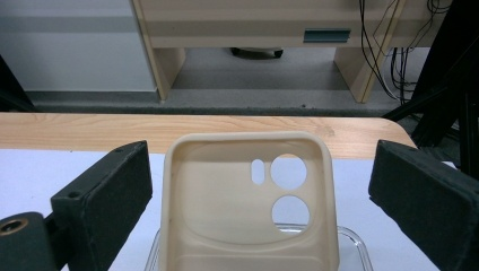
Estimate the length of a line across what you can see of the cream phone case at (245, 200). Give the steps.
Physical size ~ 8.2 cm
Edges: (163, 200), (334, 200)
Size in pixels = 334 - 163 = 171 px
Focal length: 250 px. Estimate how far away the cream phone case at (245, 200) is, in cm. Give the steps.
Distance = focal length * physical size / size in pixels = 250 * 8.2 / 171 = 12.0 cm
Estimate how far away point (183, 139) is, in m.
0.125
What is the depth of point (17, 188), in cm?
23.7
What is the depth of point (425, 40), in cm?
114.1
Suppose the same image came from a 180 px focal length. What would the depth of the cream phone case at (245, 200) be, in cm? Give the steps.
Distance = focal length * physical size / size in pixels = 180 * 8.2 / 171 = 8.6 cm
